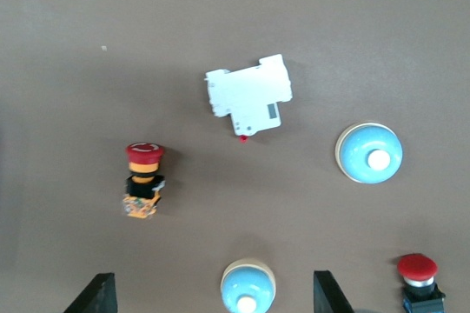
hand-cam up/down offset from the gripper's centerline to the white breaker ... Up 0.090 meters.
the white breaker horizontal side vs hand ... Right.
